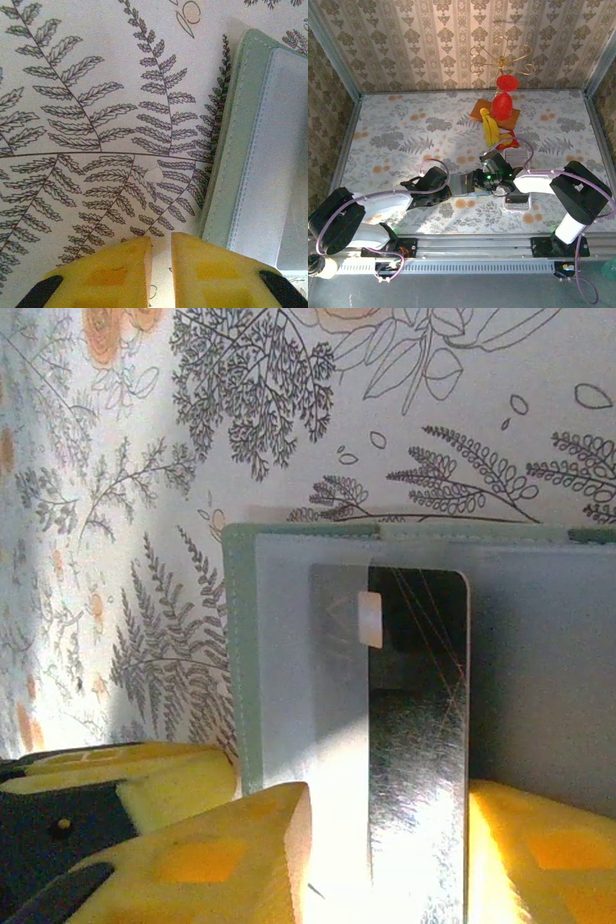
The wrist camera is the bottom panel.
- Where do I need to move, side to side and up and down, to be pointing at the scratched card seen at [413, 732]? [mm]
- Right: 6 millimetres; up: 6 millimetres
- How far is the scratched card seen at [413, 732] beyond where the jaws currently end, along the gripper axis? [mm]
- 14 millimetres
